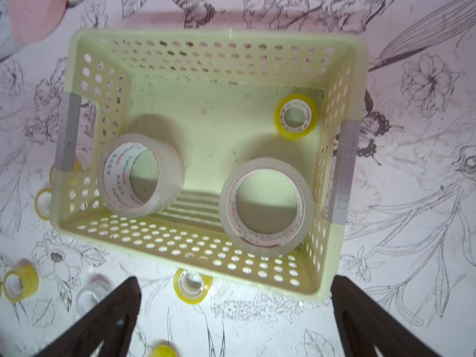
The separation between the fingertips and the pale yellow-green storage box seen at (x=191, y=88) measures twenty-five centimetres.
